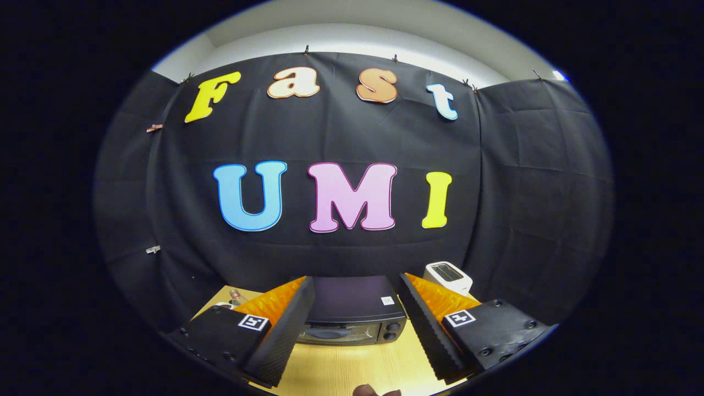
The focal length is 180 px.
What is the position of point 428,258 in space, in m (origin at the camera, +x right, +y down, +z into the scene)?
(0.382, 0.353, 0.853)

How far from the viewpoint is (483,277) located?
81.4 centimetres

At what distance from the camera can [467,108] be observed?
82.0 centimetres

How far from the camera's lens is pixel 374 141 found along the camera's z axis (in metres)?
0.742

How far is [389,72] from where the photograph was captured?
2.327ft

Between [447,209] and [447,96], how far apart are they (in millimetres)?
784

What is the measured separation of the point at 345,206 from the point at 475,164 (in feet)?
2.663

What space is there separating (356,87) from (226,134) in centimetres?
68.2

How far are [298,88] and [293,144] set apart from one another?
0.346 m

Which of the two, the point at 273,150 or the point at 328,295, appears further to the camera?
the point at 273,150

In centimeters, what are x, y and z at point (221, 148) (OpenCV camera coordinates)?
(-63.7, -28.1, 61.1)

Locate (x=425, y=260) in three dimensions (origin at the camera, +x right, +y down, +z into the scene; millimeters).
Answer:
(369, 366, 851)

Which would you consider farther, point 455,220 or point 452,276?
point 455,220

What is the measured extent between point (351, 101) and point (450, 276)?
0.954 m

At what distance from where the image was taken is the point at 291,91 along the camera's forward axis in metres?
0.646

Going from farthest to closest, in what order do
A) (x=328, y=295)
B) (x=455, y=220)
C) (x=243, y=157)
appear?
(x=455, y=220), (x=243, y=157), (x=328, y=295)

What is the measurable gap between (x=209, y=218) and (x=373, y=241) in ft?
2.675

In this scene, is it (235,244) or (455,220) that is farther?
(455,220)

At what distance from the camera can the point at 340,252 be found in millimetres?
762

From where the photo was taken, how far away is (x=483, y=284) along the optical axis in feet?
2.625

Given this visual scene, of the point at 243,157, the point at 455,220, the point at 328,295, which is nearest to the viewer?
the point at 328,295

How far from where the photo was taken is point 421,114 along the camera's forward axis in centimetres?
76.9

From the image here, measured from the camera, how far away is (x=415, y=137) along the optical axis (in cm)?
77.5
